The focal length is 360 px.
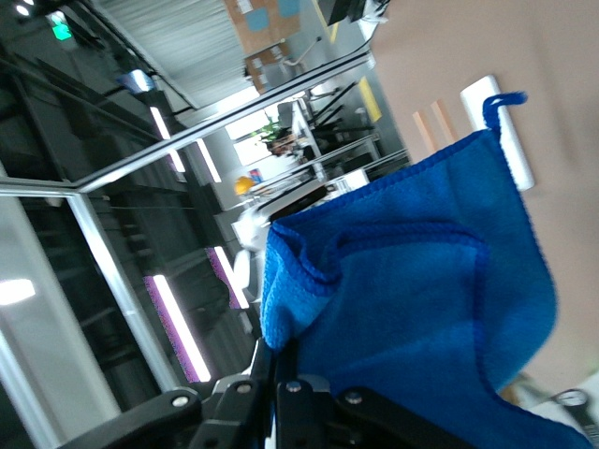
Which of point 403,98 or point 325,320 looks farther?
point 403,98

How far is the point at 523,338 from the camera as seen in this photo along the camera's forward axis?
0.18 m

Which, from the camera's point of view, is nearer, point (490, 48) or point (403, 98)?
point (490, 48)

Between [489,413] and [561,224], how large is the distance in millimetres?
708

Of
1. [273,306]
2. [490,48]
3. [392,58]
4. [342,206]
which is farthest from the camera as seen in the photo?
[392,58]

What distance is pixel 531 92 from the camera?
2.084 ft

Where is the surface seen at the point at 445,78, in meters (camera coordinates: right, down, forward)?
(0.355, -0.367, 0.892)

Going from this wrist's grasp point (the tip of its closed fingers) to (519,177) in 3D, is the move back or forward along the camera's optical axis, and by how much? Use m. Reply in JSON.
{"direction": "forward", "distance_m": 0.600}

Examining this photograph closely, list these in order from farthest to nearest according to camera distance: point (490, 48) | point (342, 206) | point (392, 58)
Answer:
point (392, 58) > point (490, 48) > point (342, 206)

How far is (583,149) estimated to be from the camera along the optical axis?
1.897 ft

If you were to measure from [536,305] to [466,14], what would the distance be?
2.422 ft

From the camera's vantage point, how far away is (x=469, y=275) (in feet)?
0.57

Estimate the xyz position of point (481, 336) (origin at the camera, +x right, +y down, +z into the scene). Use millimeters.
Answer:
(84, 52, 168)

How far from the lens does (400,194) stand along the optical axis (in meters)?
0.17

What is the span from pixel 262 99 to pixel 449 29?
70.0 centimetres

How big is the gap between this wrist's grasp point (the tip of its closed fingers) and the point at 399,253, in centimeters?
7.3

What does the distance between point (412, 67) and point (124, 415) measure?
1127 mm

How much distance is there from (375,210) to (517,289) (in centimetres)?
8.1

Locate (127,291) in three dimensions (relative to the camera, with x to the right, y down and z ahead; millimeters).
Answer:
(-623, 234, 1290)

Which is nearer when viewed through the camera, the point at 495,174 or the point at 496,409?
the point at 496,409

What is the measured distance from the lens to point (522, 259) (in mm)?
176

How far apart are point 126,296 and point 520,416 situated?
4.435 feet

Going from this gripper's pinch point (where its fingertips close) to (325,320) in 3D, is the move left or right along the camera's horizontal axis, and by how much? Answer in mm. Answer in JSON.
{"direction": "right", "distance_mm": 21}

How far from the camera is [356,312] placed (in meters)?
0.16

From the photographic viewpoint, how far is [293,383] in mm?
117

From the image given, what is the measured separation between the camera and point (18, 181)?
3.576ft

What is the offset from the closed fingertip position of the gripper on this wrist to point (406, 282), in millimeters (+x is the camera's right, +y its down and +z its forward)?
(59, -34, 3)
